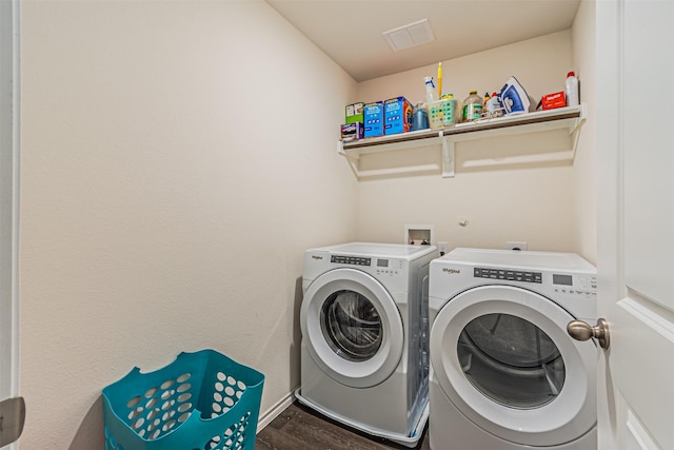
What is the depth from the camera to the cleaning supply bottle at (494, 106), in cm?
186.5
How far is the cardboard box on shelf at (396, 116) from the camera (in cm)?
212.7
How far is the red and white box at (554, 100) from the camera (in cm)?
170.0
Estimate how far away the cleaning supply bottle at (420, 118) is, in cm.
208.0
